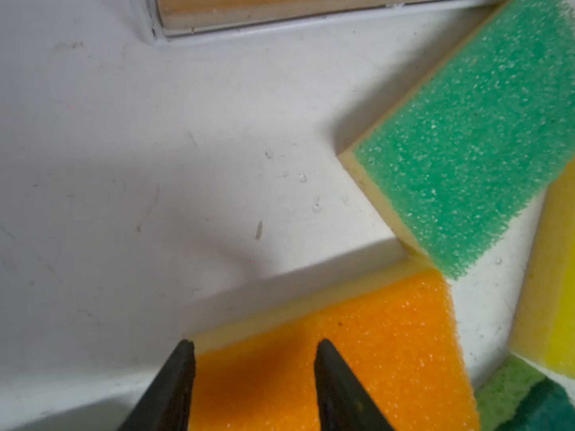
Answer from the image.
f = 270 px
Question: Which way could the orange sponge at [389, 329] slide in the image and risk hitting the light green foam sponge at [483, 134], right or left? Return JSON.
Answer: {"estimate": "right"}

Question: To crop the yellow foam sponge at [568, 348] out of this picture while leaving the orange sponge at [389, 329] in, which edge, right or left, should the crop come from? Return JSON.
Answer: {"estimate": "right"}

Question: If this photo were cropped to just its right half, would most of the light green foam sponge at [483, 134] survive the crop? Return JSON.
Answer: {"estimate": "yes"}

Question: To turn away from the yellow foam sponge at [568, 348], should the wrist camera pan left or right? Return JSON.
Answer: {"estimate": "left"}

